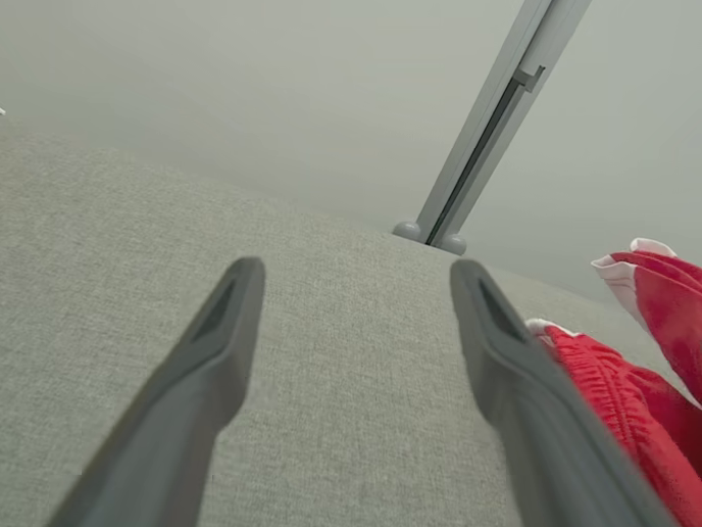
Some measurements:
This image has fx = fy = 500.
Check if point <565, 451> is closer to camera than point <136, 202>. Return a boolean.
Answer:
true
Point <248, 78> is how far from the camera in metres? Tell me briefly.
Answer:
Relative to the camera, point <248, 78> sits at a depth of 0.617 m.
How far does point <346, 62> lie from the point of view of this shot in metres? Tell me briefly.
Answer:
Point <346, 62> lies at roughly 0.605 m from the camera.
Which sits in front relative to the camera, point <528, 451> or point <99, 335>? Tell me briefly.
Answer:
Of point <528, 451> and point <99, 335>, the lower depth value goes to point <528, 451>.
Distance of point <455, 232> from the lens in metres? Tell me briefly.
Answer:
In this image, the depth of point <455, 232> is roughly 0.743 m.
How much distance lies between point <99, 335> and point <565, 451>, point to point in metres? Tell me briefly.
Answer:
The real-world distance between point <99, 335> and point <565, 451> is approximately 0.218 m.
